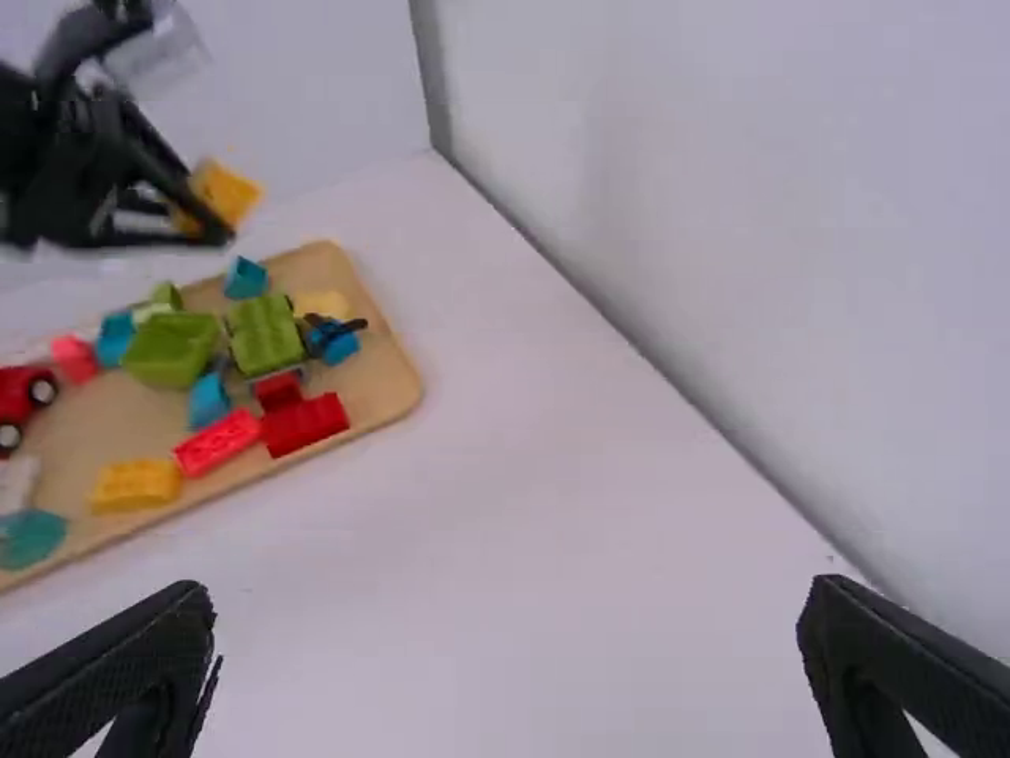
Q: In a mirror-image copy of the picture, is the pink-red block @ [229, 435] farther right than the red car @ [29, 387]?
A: no
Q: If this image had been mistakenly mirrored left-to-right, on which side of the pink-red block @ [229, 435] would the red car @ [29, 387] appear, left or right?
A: right
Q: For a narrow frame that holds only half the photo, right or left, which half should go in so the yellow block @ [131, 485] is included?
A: left
